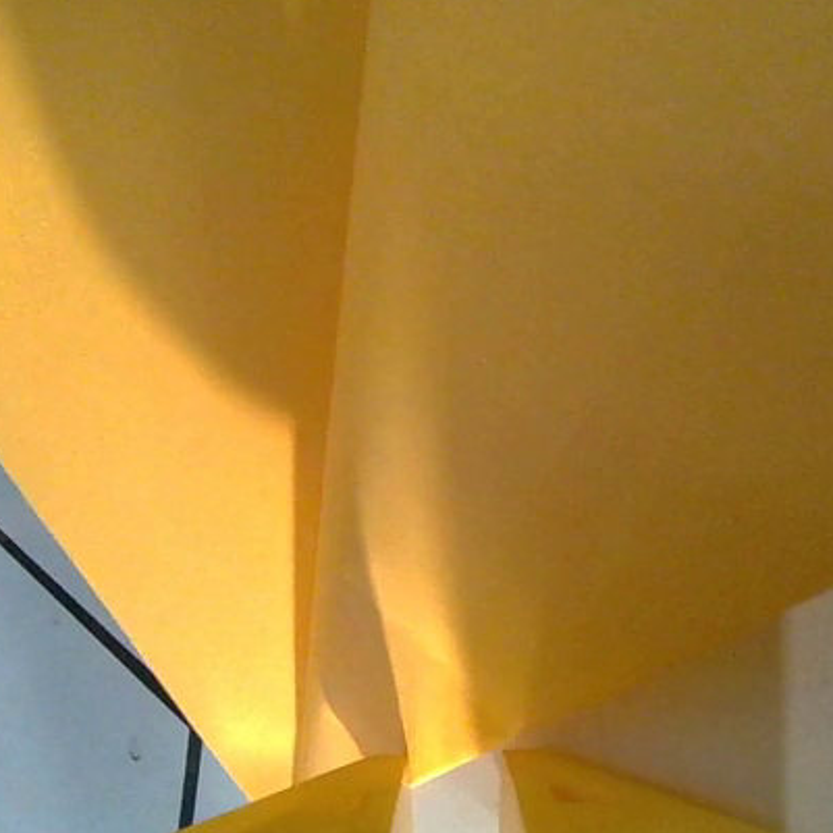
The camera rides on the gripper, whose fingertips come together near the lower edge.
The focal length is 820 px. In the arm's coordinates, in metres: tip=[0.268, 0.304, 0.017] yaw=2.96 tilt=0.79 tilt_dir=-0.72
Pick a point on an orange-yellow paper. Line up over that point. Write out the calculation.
Orange-yellow paper: at (447, 354)
Where the gripper would land: (480, 781)
Gap right in the image ≈ 0.001 m
Gap up in the image ≈ 0.050 m
Image right, in the arm's axes = (cos(yaw), sin(yaw)) = (cos(2.96), sin(2.96)) = (-0.984, 0.181)
Image up, in the arm's axes = (-sin(yaw), cos(yaw)) = (-0.181, -0.984)
Move = gap right × image right + gap up × image up = 0.001 × (-0.984, 0.181) + 0.050 × (-0.181, -0.984) = (-0.010, -0.049) m
Target = tip + move = (0.268, 0.304) + (-0.010, -0.049) = (0.258, 0.255) m
Distance to move = √((-0.010)² + (-0.049)²) = 0.050 m
Lined up before moving (within 0.02 m)? 0.050 ≥ 0.02, so no
